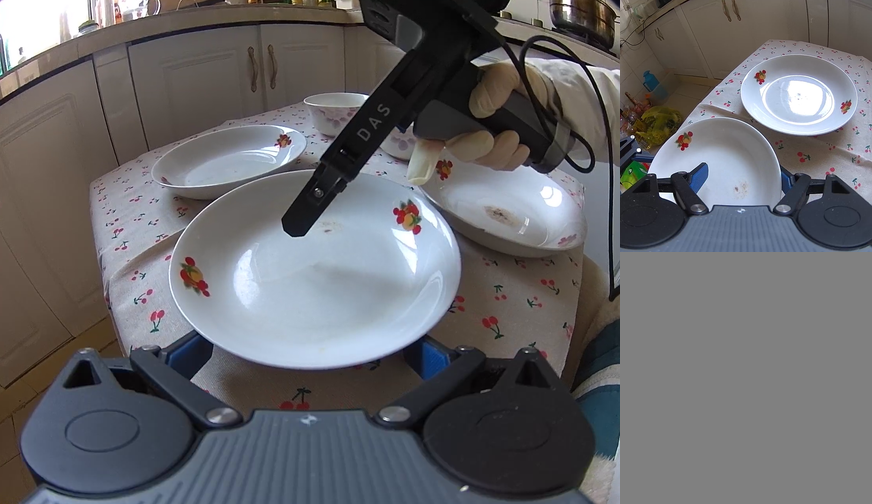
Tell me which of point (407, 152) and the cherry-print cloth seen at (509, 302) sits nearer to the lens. The cherry-print cloth seen at (509, 302).
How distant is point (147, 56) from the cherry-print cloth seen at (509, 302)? 0.790 m.
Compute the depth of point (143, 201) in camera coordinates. 0.296 m.
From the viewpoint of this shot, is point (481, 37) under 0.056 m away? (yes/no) No.
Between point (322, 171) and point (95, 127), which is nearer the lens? Point (322, 171).
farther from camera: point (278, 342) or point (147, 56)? Point (147, 56).
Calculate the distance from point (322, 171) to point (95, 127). 0.658 m.
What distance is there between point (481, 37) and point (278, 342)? 0.194 m.
